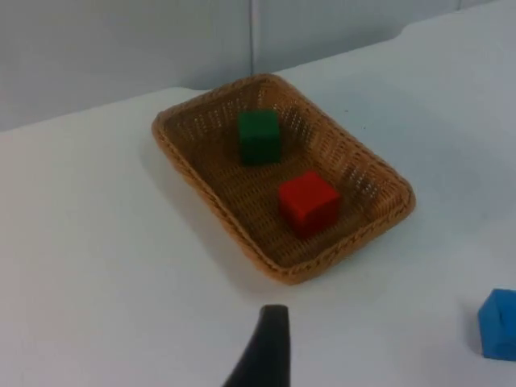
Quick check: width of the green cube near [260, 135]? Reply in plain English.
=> The green cube near [260, 135] is roughly 5.1 cm across.
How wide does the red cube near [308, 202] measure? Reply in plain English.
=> The real-world width of the red cube near [308, 202] is close to 6.2 cm.
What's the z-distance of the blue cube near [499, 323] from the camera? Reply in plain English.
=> The camera sees the blue cube near [499, 323] at a depth of 45.7 cm.
